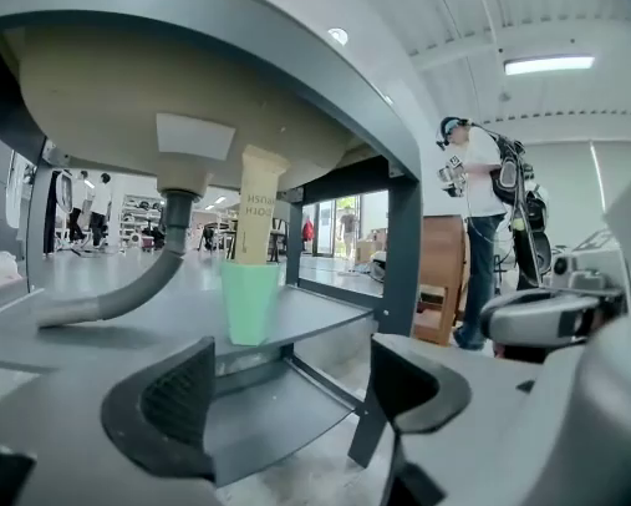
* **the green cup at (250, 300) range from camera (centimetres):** 18.4
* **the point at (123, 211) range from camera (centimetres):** 329.0
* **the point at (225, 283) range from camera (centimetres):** 18.4
